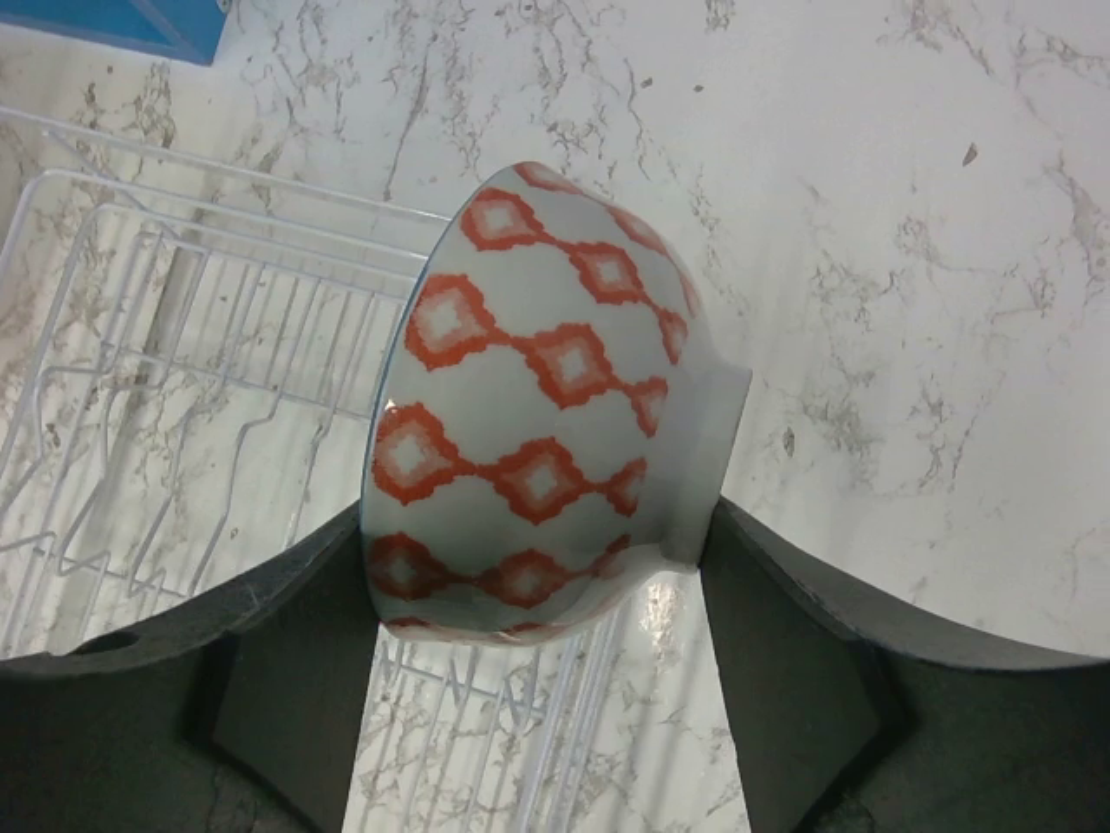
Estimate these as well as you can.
**Question:** How wide does the red-white patterned bowl measure in cm?
**Answer:** about 6.8cm

